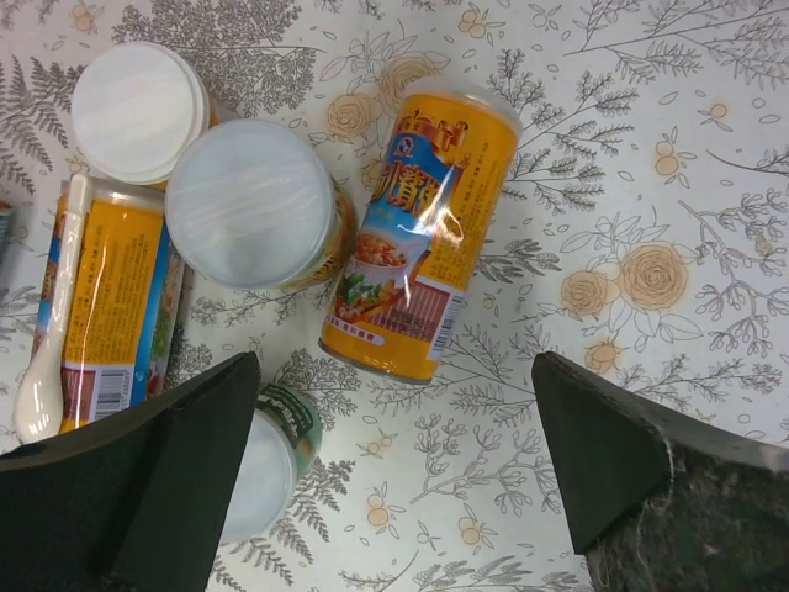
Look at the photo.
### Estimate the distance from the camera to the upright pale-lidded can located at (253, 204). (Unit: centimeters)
21.0

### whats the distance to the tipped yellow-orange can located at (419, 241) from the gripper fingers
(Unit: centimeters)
9.3

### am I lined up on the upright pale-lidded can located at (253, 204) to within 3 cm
no

